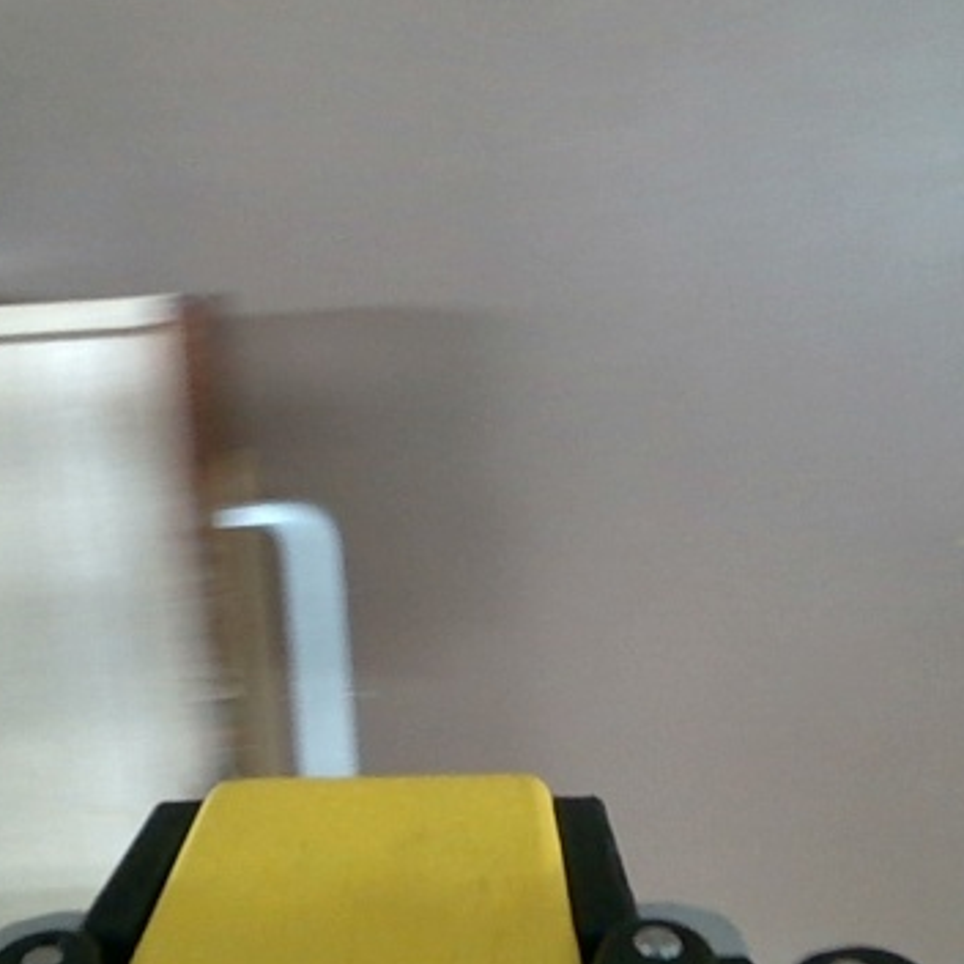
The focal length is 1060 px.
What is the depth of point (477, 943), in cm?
11.4
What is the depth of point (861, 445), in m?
0.508
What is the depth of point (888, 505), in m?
0.512
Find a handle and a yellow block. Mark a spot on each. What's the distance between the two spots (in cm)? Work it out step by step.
Handle: pixel (310, 549), depth ≈ 40.6 cm
Yellow block: pixel (360, 946), depth ≈ 11.4 cm
Gap across the image ≈ 4.7 cm
Depth gap = 40.6 - 11.4 = 29.2 cm
Total distance = sqrt(gap across the image^2 + depth gap^2) = sqrt(4.7^2 + 29.2^2) = 29.6 cm
